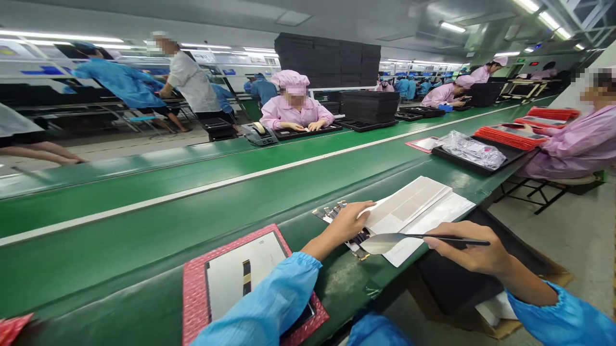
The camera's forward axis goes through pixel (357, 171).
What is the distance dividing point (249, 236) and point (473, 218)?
804 millimetres

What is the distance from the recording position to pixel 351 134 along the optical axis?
43.70 inches

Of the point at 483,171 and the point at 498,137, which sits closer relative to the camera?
the point at 483,171

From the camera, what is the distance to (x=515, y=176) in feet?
4.394

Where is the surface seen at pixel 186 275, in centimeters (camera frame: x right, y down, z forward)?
(-36.2, 29.4, 31.9)

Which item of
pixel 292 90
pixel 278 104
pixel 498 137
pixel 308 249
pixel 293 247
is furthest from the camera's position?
pixel 278 104

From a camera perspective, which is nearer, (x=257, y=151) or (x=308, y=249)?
(x=308, y=249)

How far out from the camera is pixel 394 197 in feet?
1.628

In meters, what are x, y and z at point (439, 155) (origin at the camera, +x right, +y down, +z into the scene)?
(0.428, -0.110, 0.766)

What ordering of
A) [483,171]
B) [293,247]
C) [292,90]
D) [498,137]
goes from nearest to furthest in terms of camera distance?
[293,247] < [483,171] < [498,137] < [292,90]

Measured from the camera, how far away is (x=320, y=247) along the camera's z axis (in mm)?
285

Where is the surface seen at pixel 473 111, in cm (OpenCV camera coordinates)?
(138.2, -94.9, 175.6)

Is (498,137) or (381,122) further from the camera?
(381,122)

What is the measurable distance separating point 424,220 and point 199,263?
569 millimetres

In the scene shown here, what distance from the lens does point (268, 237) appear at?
0.393 meters

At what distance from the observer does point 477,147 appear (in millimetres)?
766

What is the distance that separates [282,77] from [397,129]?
0.948 m

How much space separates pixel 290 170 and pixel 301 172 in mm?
51

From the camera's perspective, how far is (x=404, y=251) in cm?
36.6

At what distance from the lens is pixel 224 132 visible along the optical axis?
1547 millimetres

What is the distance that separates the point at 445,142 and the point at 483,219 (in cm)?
51.1

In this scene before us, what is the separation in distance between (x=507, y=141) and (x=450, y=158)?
1.304ft

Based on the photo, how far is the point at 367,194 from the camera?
54.6 cm
